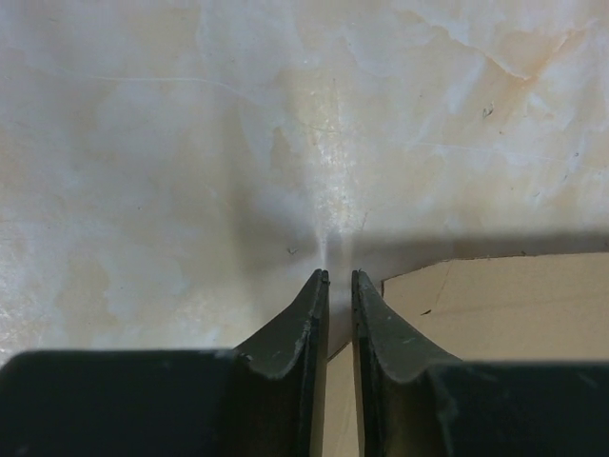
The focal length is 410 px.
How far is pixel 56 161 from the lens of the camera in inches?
4.89

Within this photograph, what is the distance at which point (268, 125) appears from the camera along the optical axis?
0.140 meters

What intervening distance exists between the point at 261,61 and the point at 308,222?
59mm

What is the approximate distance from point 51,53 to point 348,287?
0.127 metres

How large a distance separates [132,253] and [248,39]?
78 mm

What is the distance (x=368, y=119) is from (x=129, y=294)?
0.342 feet

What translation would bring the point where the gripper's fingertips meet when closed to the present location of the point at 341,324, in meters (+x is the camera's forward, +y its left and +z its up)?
(0.029, -0.003, -0.022)

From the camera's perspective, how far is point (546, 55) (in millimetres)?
168

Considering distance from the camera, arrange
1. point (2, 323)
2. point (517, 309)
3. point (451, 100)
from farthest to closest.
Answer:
point (517, 309)
point (451, 100)
point (2, 323)

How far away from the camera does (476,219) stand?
18.5 cm

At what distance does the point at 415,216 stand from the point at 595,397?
147 millimetres

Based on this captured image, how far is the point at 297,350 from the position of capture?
79 mm

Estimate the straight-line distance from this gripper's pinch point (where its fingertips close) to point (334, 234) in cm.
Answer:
2.2

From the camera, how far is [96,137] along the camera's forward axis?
0.125 m

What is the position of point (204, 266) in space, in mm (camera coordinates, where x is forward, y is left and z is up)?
(150, 35, -13)

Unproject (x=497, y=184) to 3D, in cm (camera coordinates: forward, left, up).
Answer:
(18.2, -8.9, 2.0)

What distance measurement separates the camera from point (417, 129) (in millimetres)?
159

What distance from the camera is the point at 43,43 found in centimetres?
11.4

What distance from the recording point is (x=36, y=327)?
138mm

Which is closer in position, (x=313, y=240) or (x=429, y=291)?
(x=313, y=240)

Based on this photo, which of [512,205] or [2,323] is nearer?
[2,323]

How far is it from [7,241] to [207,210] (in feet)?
0.188

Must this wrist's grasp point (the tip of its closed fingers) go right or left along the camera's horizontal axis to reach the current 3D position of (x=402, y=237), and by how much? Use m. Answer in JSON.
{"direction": "right", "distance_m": 0.030}

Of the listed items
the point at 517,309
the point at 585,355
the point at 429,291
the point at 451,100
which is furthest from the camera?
the point at 585,355

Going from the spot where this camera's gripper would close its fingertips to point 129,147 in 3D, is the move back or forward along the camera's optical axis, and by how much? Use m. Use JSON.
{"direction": "back", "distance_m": 0.020}

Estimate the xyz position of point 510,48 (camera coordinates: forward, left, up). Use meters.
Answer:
(0.160, -0.084, 0.074)

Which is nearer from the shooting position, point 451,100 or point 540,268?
point 451,100
